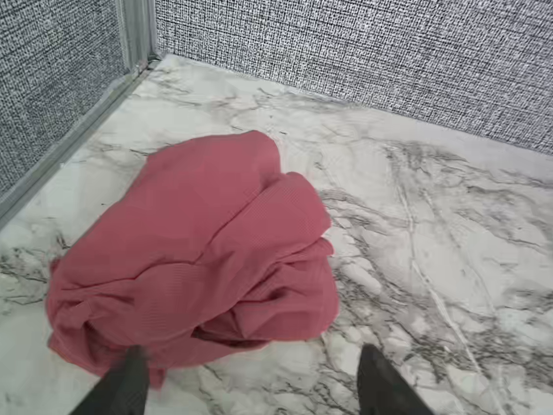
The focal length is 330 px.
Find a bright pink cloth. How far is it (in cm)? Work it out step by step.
Location: (194, 274)
Edges: (46, 304), (327, 214)
Span in the image = √((327 - 46)² + (304 - 214)²) = 295 px
Physical span ≈ 19.8 cm
Depth = focal length · physical span / span in the image = 330 · 19.8 / 295 = 22.1 cm
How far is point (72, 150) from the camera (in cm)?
33.8
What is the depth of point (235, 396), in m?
0.215
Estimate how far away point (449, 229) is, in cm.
33.7
